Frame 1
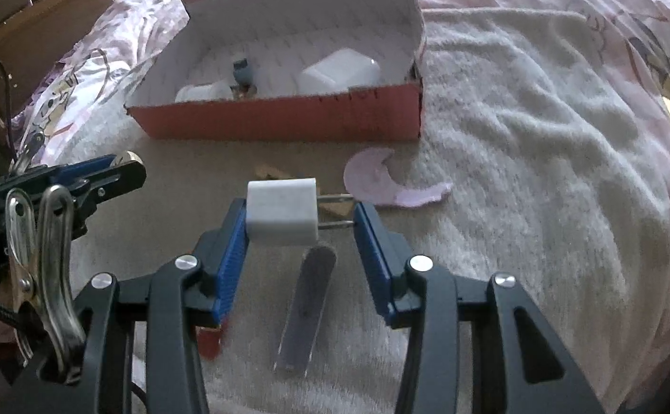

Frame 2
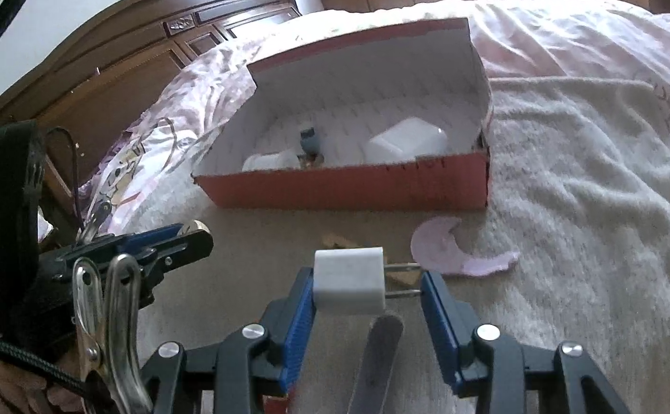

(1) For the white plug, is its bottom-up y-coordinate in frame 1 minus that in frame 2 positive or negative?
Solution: positive
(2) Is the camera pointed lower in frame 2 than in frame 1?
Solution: no
